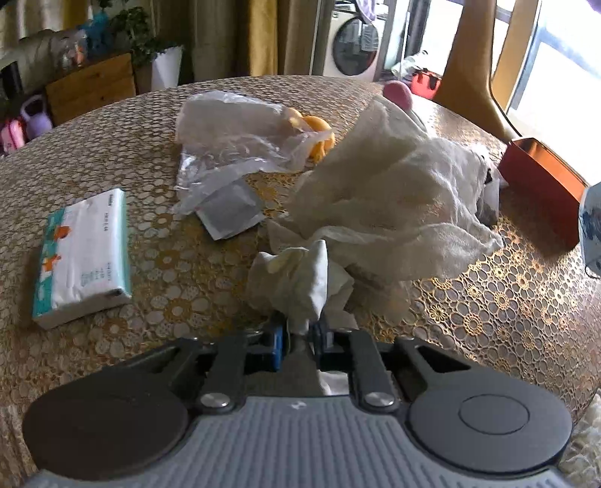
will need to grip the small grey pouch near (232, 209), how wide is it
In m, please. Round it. 0.05 metres.
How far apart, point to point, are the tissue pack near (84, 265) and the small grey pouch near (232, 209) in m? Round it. 0.13 metres.
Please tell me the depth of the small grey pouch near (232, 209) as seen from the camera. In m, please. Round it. 0.22 metres.
